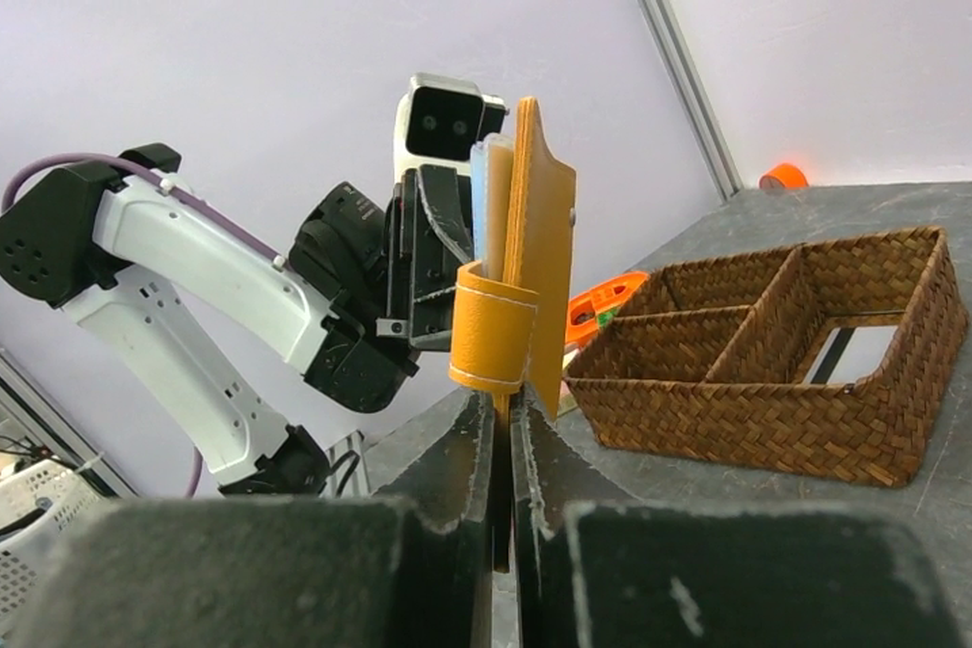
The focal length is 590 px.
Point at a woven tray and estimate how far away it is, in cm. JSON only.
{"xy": [842, 437], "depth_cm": 35.1}
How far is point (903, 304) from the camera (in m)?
0.473
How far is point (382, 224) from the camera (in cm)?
38.9
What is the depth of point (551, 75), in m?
0.863
